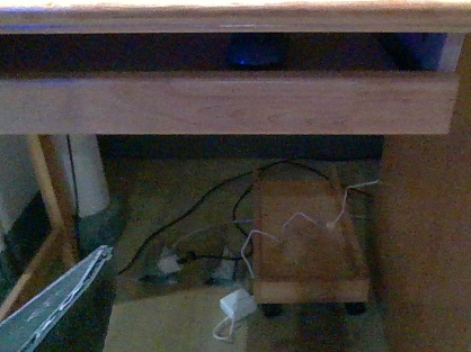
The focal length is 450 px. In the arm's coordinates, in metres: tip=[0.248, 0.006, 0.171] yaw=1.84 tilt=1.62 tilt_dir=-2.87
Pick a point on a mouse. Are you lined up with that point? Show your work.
Mouse: at (256, 52)
Spot straight below the gripper: (293, 264)
Gap right in the image ≈ -0.011 m
Gap up in the image ≈ 0.279 m
Image right, in the arm's axes = (cos(yaw), sin(yaw)) = (cos(1.84), sin(1.84)) = (-0.266, 0.964)
Image up, in the arm's axes = (-sin(yaw), cos(yaw)) = (-0.964, -0.266)
Move = gap right × image right + gap up × image up = -0.011 × (-0.266, 0.964) + 0.279 × (-0.964, -0.266) = (-0.266, -0.085) m
Goal = tip + move = (0.248, 0.006) + (-0.266, -0.085) = (-0.018, -0.079) m
Distance to move = √((-0.266)² + (-0.085)²) = 0.279 m
Lined up (within 0.02 m)? 0.279 ≥ 0.02, so no
